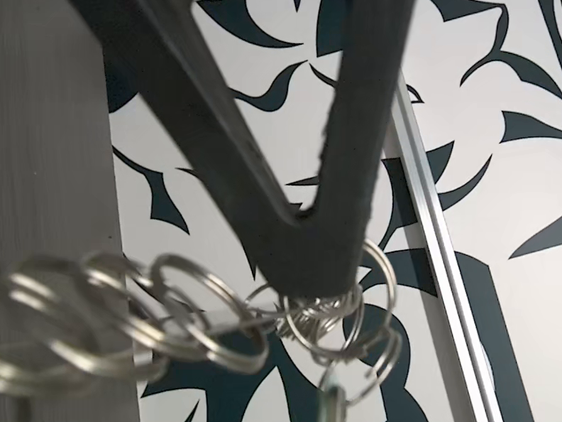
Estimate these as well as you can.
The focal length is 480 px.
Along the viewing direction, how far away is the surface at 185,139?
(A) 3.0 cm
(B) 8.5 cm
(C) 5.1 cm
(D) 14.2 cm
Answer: B
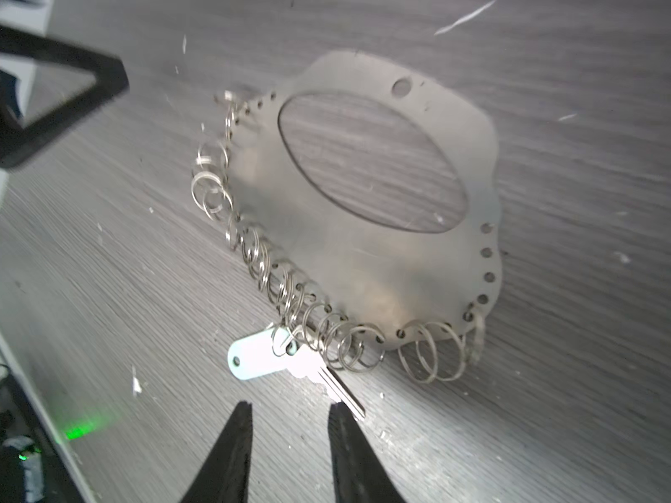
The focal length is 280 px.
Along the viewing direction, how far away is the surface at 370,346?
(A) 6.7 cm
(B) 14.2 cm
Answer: B
